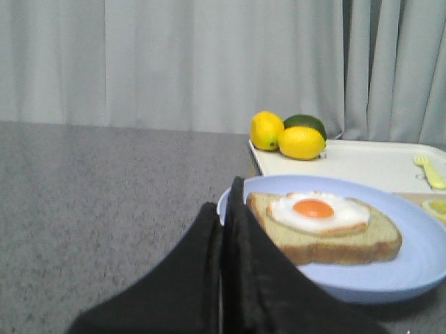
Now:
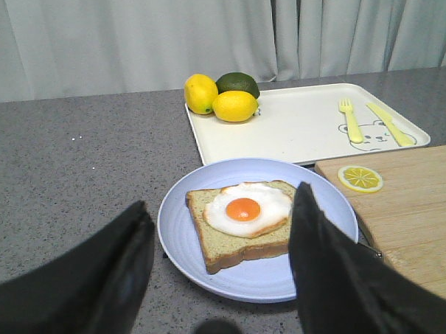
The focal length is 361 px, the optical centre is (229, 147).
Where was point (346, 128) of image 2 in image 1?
[424, 177]
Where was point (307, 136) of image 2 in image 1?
[380, 178]
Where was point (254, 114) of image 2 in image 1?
[320, 156]
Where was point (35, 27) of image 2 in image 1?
[125, 59]
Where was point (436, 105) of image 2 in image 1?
out of view
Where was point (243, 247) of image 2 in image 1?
[313, 244]
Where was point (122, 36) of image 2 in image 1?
[198, 76]
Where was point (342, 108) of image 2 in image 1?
[418, 162]
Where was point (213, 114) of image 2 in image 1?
[277, 151]
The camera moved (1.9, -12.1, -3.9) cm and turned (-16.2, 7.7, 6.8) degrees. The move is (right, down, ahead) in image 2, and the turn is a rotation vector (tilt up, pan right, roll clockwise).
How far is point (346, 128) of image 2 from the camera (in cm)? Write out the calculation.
Match in image 1: (424, 177)
Lens distortion: small
Without the rotation = (424, 177) rotated by (16.2, -7.7, -6.8) degrees = (365, 55)
Shift in y = 55 - 128 = -73 px
Pixels from centre = 55 - 147 = -92 px
Depth = (focal length * move down - pixels from centre * move ahead) / shift = (361 * (-12.1) - (-92) * (-3.9)) / (-73) = (-4368.1 - 358.8) / (-73) = -4726.9 / (-73) = 64.8 cm
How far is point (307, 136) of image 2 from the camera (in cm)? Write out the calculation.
Match in image 1: (380, 178)
Lens distortion: small
Without the rotation = (380, 178) rotated by (16.2, -7.7, -6.8) degrees = (325, 61)
Shift in y = 61 - 136 = -75 px
Pixels from centre = 61 - 147 = -86 px
Depth = (focal length * move down - pixels from centre * move ahead) / shift = (361 * (-12.1) - (-86) * (-3.9)) / (-75) = (-4368.1 - 335.4) / (-75) = -4703.5 / (-75) = 62.7 cm
